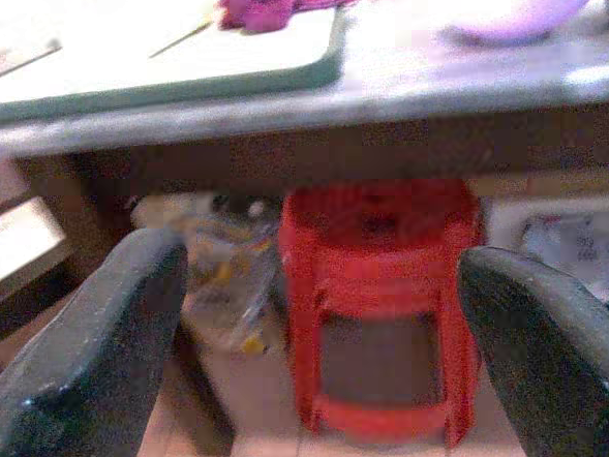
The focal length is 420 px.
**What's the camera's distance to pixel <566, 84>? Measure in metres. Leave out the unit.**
0.29

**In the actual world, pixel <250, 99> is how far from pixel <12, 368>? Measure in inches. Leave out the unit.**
12

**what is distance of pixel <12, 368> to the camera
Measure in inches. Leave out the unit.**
2

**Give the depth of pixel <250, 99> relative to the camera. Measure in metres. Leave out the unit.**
0.34

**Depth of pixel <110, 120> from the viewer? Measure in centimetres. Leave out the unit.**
35

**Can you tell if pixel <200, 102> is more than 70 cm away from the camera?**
No

